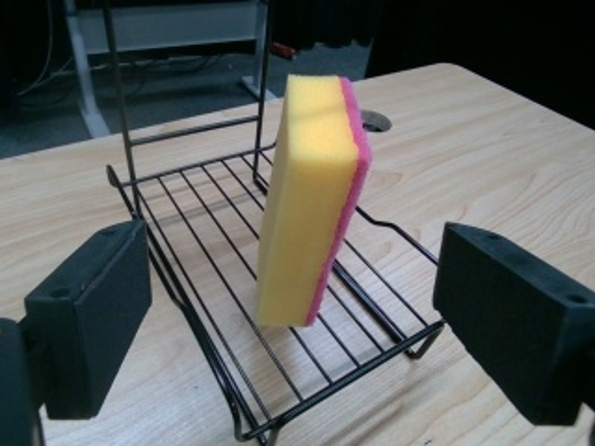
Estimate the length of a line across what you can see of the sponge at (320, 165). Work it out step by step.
Physical span ~ 12.3 cm
Endpoints: (293, 326), (336, 77)
Span in pixels = sqrt((336 - 293)**2 + (326 - 77)**2) = 253 px
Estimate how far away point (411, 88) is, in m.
0.521
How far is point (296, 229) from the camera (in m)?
0.163
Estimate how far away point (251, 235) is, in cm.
30.9
